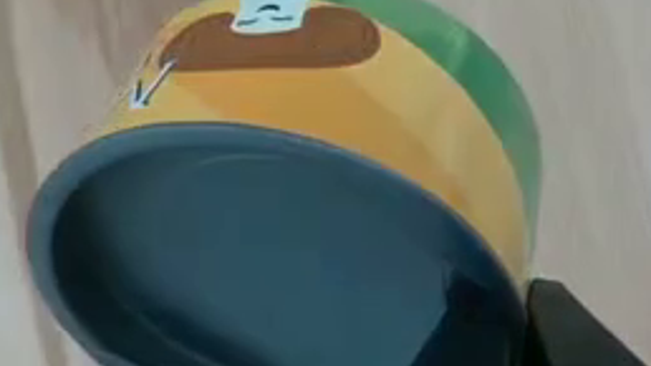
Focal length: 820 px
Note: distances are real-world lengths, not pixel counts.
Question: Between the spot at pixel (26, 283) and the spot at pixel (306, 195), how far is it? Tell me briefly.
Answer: Straight line: 0.288 metres.

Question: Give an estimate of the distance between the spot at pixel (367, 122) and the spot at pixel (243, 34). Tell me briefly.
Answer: The distance is about 0.020 metres.

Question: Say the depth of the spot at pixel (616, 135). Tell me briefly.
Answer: About 0.242 metres from the camera.

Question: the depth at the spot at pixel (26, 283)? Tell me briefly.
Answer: Estimated at 0.365 metres.

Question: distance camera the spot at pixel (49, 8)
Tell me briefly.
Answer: 0.375 metres.

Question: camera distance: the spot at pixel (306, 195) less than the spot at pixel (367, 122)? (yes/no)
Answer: no

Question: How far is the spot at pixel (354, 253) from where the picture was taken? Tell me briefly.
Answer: I'd estimate 0.113 metres.

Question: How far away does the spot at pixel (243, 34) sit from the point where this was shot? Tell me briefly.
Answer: 0.098 metres from the camera.

